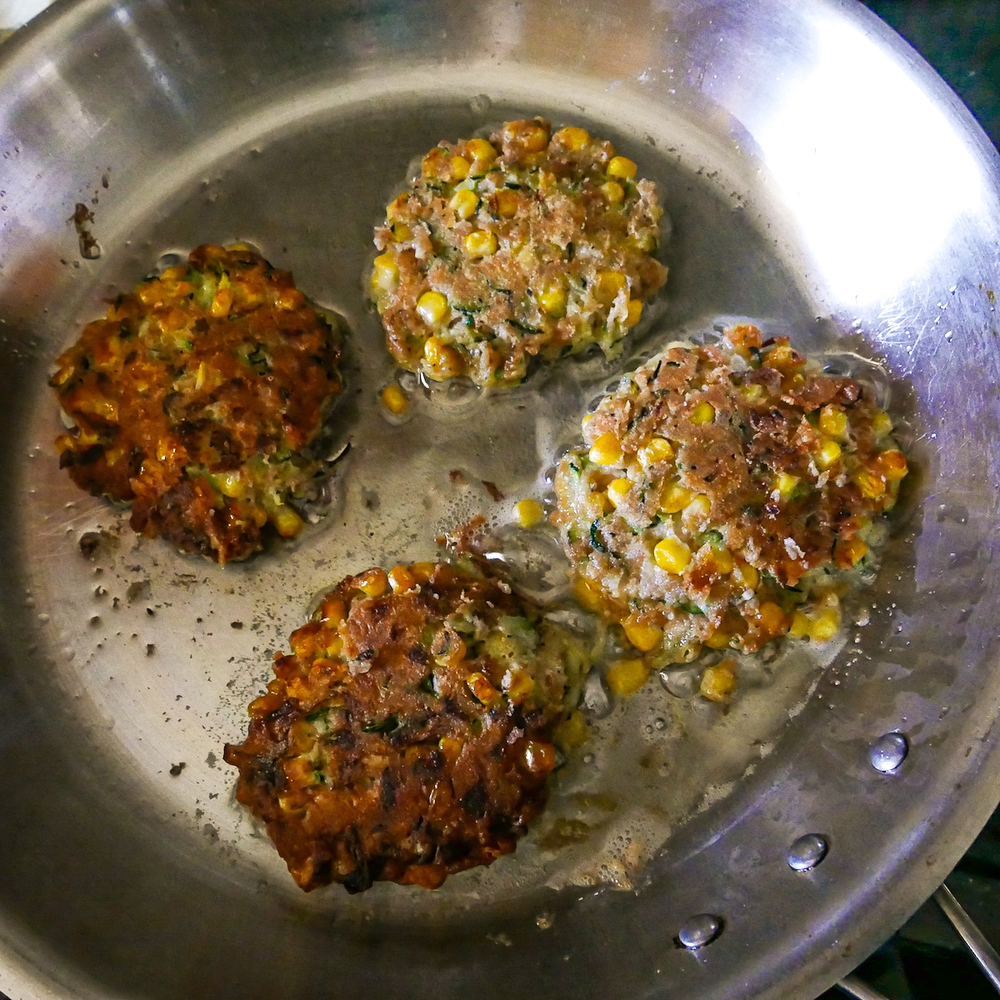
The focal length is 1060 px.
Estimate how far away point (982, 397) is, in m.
0.263
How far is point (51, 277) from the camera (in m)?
0.296
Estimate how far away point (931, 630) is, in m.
0.261
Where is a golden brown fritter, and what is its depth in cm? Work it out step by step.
Location: (408, 728)
Endpoints: (279, 851), (531, 605)
Size in pixels = √((531 - 279)² + (851 - 605)²) = 352 px
Physical size ≈ 8.3 cm
Depth = focal length × physical size / size in pixels = 1060 × 8.3 / 352 = 25.0 cm
